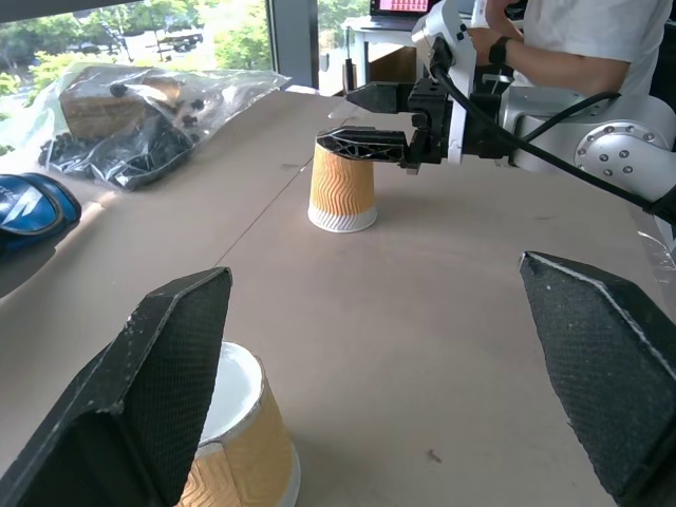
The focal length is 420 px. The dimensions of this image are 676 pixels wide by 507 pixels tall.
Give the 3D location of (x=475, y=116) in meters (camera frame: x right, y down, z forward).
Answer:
(0.093, -0.094, 0.277)

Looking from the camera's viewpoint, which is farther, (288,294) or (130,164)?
(130,164)

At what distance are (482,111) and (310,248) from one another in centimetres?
19.1

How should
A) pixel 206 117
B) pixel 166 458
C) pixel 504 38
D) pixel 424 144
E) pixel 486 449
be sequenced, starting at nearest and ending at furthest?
pixel 166 458 → pixel 486 449 → pixel 424 144 → pixel 206 117 → pixel 504 38

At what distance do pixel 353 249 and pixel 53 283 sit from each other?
0.262 metres

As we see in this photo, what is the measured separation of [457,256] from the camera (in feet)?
1.248

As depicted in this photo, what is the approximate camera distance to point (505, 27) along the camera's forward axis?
0.855 metres

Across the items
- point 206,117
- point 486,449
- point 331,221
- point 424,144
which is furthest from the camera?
point 206,117

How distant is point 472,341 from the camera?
303 mm

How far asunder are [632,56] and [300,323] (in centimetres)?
81.2

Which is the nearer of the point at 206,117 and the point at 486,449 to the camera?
the point at 486,449

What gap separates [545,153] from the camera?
0.274 metres

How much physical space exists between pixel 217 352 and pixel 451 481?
0.638 ft

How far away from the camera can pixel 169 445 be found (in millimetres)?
67

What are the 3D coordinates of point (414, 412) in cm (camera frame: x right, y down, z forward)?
(4.9, 9.9, 26.0)

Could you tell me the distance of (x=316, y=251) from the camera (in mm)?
387

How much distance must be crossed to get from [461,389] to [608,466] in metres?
0.214

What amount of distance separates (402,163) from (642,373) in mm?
287

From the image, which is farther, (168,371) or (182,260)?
(182,260)

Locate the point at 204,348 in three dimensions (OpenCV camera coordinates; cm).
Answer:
(-2.6, 1.8, 8.2)

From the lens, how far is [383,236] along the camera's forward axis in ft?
1.329

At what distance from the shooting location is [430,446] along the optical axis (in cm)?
24.3

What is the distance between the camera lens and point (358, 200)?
0.401 m
